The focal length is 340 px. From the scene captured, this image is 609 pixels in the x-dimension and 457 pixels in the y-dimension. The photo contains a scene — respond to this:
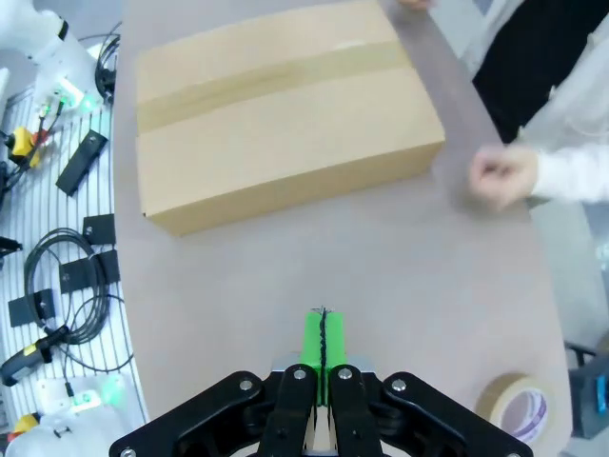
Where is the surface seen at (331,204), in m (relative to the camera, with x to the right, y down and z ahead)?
(0.034, -0.041, 0.447)

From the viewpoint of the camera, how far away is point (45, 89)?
0.587 m

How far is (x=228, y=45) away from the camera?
0.392 meters

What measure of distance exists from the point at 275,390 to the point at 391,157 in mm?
316

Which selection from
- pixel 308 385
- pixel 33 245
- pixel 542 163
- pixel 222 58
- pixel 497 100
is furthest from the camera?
pixel 33 245

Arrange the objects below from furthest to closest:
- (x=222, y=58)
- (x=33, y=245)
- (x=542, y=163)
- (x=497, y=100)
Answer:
(x=33, y=245)
(x=497, y=100)
(x=222, y=58)
(x=542, y=163)

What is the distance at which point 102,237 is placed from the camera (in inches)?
23.01

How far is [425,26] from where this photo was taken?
51.9 cm

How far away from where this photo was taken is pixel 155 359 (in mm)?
406

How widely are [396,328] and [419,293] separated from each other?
53 millimetres

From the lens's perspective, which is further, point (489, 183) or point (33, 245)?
point (33, 245)

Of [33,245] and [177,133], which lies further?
[33,245]

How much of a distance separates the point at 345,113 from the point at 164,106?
217 millimetres

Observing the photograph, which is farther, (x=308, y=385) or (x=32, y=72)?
(x=32, y=72)

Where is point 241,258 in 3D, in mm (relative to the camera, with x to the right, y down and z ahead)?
(-82, 29, 434)

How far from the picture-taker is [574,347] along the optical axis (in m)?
1.100

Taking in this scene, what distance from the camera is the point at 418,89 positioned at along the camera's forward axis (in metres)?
0.368

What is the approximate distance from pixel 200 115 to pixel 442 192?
327 millimetres

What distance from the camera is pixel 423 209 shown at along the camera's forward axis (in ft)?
1.448

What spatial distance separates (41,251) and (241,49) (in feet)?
1.869

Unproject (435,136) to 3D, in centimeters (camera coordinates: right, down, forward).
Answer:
(14.5, -11.0, 35.6)

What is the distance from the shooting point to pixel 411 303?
0.415 metres

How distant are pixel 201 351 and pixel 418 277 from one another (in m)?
0.292
